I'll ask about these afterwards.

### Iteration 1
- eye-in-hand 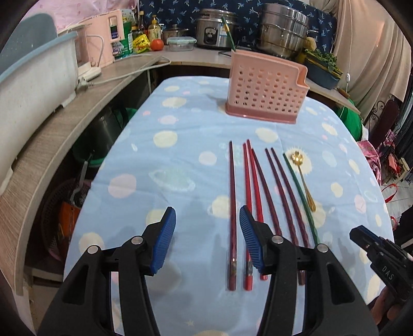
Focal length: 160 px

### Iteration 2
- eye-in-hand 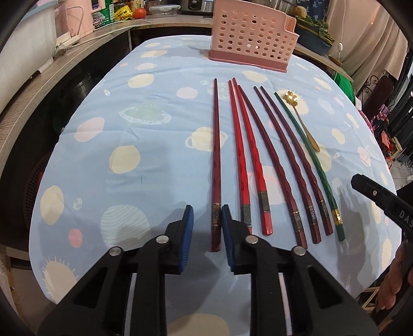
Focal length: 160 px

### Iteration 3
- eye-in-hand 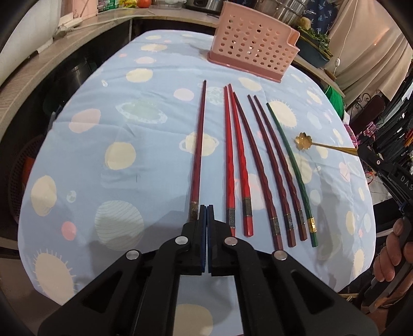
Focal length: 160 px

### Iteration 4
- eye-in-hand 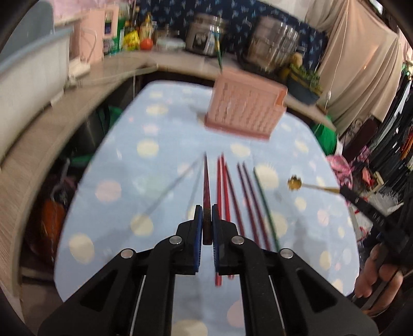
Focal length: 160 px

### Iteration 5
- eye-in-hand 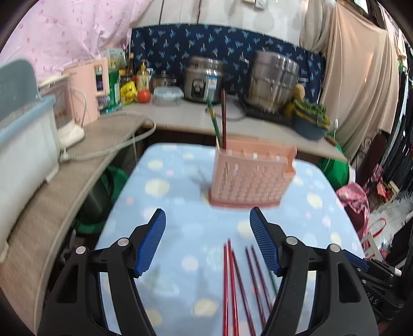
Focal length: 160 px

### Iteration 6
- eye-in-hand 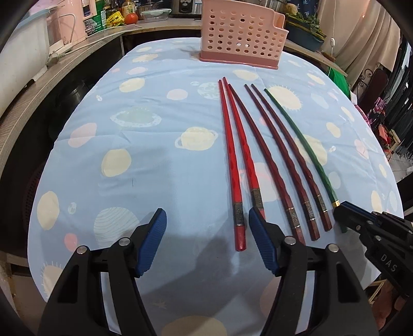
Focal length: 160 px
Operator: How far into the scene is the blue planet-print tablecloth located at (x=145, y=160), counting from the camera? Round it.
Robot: Roughly 15 centimetres.
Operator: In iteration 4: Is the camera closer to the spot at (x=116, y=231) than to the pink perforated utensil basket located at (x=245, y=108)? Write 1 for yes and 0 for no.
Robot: 1
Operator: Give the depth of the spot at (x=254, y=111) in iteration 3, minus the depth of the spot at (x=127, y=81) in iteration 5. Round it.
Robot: -51 centimetres.
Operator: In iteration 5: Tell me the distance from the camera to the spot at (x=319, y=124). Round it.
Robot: Roughly 62 centimetres.
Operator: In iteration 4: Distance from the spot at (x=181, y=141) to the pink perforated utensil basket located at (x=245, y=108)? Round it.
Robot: Roughly 16 centimetres.
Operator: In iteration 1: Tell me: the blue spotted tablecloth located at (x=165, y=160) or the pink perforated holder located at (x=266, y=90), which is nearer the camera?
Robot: The blue spotted tablecloth.
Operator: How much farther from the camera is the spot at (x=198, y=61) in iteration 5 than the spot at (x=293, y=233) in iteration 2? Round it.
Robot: 57 centimetres.
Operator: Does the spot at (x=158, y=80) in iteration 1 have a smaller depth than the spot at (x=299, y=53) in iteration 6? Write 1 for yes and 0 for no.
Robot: 0
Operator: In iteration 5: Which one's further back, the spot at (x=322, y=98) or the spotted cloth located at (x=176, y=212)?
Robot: The spot at (x=322, y=98).
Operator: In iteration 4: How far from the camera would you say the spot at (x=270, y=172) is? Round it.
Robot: Roughly 34 centimetres.
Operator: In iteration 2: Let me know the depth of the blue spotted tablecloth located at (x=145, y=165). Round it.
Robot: Roughly 15 centimetres.
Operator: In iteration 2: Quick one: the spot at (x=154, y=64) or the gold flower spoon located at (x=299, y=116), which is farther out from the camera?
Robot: The spot at (x=154, y=64).
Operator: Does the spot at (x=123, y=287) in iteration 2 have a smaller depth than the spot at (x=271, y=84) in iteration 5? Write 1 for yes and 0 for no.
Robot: 1
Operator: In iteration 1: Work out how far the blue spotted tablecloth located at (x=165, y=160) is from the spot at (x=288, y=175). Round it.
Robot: Roughly 21 centimetres.
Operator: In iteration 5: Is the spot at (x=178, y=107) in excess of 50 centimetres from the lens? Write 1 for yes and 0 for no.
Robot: 1
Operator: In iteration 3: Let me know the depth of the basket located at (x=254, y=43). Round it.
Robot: Roughly 24 centimetres.
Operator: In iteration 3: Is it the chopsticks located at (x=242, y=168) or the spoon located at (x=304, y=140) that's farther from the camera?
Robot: The spoon.
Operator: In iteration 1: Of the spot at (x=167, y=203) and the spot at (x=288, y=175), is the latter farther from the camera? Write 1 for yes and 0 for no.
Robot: 1
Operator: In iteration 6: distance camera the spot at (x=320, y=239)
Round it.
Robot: Roughly 12 centimetres.
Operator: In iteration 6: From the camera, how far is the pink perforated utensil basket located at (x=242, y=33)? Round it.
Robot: Roughly 22 centimetres.
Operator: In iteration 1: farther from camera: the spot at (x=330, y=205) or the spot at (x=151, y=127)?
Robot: The spot at (x=151, y=127).
